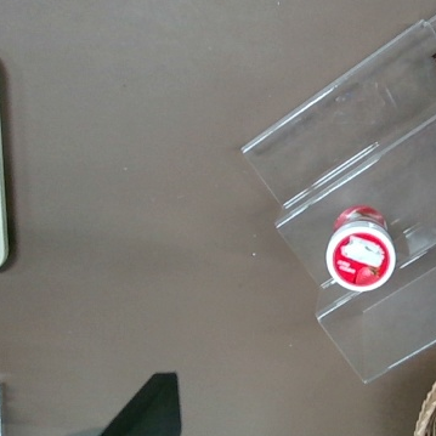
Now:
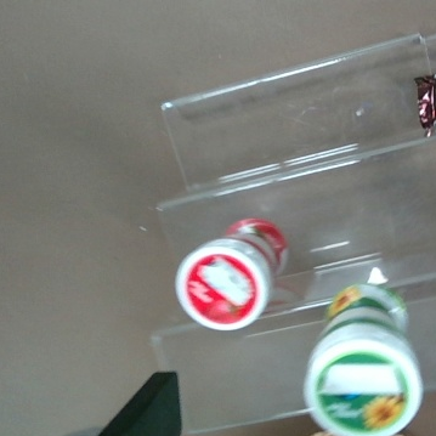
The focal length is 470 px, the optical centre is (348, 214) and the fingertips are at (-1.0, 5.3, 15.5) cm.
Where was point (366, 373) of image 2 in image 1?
out of view
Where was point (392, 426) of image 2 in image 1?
out of view
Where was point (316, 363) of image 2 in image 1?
out of view
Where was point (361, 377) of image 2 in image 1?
out of view
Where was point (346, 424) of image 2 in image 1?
out of view
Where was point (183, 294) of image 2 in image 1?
[334, 273]
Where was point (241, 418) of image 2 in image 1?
[402, 355]
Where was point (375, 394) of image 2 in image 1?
out of view
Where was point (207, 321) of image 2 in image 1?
[358, 287]
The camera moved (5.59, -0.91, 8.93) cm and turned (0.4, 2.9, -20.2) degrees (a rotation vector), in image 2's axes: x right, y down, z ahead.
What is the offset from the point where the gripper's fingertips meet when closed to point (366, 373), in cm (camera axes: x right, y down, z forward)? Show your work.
Match in image 1: out of view, so can't triangulate
Estimated depth ~ 22.0 cm
Right of the camera = (x - centre x) * depth / focal length = (366 - 348) * 22.0 / 470 = 0.8 cm
Down from the camera = (y - centre y) * depth / focal length = (373 - 214) * 22.0 / 470 = 7.4 cm
Offset = (right, down, depth) - fingertips = (0.8, 7.4, 22.0) - (-1.0, 5.3, 15.5) = (1.8, 2.1, 6.5) cm
Between the fingers? no
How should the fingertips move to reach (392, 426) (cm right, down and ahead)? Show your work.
Match in image 1: out of view, so can't triangulate
Estimated depth ~ 22.4 cm
Right of the camera = (x - centre x) * depth / focal length = (392 - 348) * 22.4 / 470 = 2.1 cm
Down from the camera = (y - centre y) * depth / focal length = (426 - 214) * 22.4 / 470 = 10.1 cm
Offset = (right, down, depth) - fingertips = (2.1, 10.1, 22.4) - (-1.0, 5.3, 15.5) = (3.1, 4.8, 6.9) cm
Between the fingers? no
